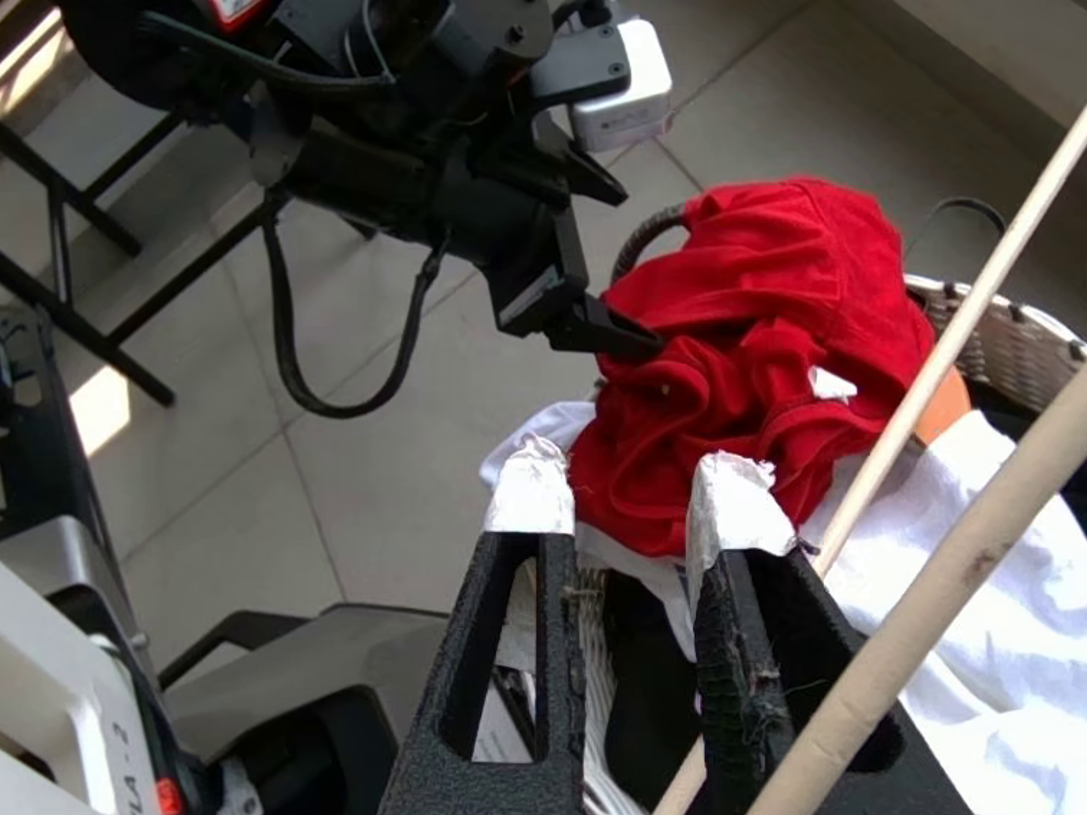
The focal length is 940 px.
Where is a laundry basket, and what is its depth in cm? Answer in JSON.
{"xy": [1024, 357], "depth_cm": 49.9}
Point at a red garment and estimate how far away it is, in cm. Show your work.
Position in the image: (774, 299)
Edges: (598, 526), (880, 212)
Span in pixels = sqrt((880 - 598)**2 + (526 - 212)**2) = 422 px
Real span ~ 22.9 cm
Distance from the camera = focal length * real span / span in pixels = 940 * 22.9 / 422 = 51.0 cm
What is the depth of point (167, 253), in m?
1.562
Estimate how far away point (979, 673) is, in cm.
41.6
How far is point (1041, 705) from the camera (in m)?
0.396
